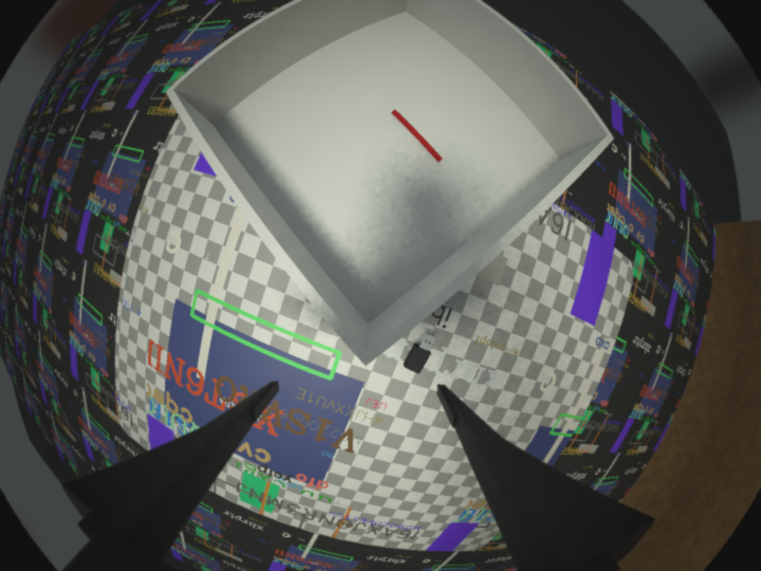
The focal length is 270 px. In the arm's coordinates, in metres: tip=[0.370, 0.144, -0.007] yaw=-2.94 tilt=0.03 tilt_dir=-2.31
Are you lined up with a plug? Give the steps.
Plug: at (419, 353)
Where the gripper would land: (361, 346)
Offset right in the picture ≈ 0.043 m
Offset up in the picture ≈ -0.003 m
Picture right, in the arm's axes = (cos(yaw), sin(yaw)) = (cos(-2.94), sin(-2.94)) = (-0.980, -0.200)
Picture up, in the arm's axes = (-sin(yaw), cos(yaw)) = (0.200, -0.980)
Move = offset right * picture right + offset up * picture up = 0.043 * (-0.980, -0.200) + (-0.003) * (0.200, -0.980) = (-0.043, -0.006) m
New position = tip + move = (0.370, 0.144) + (-0.043, -0.006) = (0.327, 0.138) m
Length of the move = sqrt((-0.043)^2 + (-0.006)^2) = 0.043 m
Lined up (within 0.02 m)? 0.043 >= 0.02, so no
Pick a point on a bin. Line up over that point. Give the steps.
Bin: at (368, 167)
Where the gripper would land: (361, 346)
Offset right in the picture ≈ 0.005 m
Offset up in the picture ≈ 0.139 m
Picture right, in the arm's axes = (cos(yaw), sin(yaw)) = (cos(-2.94), sin(-2.94)) = (-0.980, -0.200)
Picture up, in the arm's axes = (-sin(yaw), cos(yaw)) = (0.200, -0.980)
Move = offset right * picture right + offset up * picture up = 0.005 * (-0.980, -0.200) + 0.139 * (0.200, -0.980) = (0.023, -0.137) m
New position = tip + move = (0.370, 0.144) + (0.023, -0.137) = (0.393, 0.007) m
Length of the move = sqrt(0.023^2 + (-0.137)^2) = 0.139 m
Already lined up (within 0.02 m)? 0.139 >= 0.02, so no
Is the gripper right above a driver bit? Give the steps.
Driver bit: at (416, 135)
Where the gripper would land: (361, 346)
Offset right in the picture ≈ 0.043 m
Offset up in the picture ≈ 0.166 m
Picture right, in the arm's axes = (cos(yaw), sin(yaw)) = (cos(-2.94), sin(-2.94)) = (-0.980, -0.200)
Picture up, in the arm's axes = (-sin(yaw), cos(yaw)) = (0.200, -0.980)
Move = offset right * picture right + offset up * picture up = 0.043 * (-0.980, -0.200) + 0.166 * (0.200, -0.980) = (-0.009, -0.171) m
New position = tip + move = (0.370, 0.144) + (-0.009, -0.171) = (0.361, -0.027) m
Length of the move = sqrt((-0.009)^2 + (-0.171)^2) = 0.171 m
Lined up (within 0.02 m)? 0.171 >= 0.02, so no
